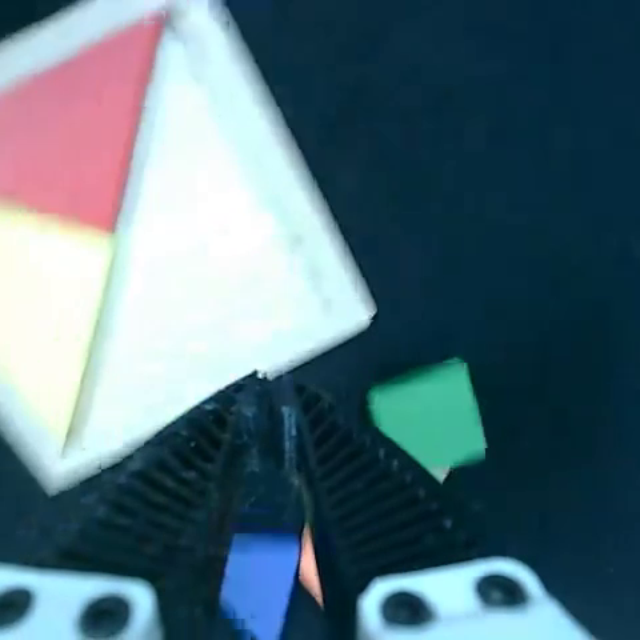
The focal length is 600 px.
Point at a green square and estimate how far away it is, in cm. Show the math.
Position in the image: (427, 414)
Edge pixels: (410, 370), (451, 470)
Apparent size = sqrt((451 - 410)^2 + (470 - 370)^2) = 108 px
Real size: about 4.0 cm
Distance from the camera = focal length * real size / apparent size = 600 * 4.0 / 108 = 22.2 cm
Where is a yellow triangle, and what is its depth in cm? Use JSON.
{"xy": [2, 287], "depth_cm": 18.0}
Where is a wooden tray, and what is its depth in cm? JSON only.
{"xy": [312, 260], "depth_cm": 20.2}
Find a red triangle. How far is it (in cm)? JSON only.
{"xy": [48, 127], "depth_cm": 17.2}
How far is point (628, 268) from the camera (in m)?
0.227
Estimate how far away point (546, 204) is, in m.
0.214
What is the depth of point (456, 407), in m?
0.214
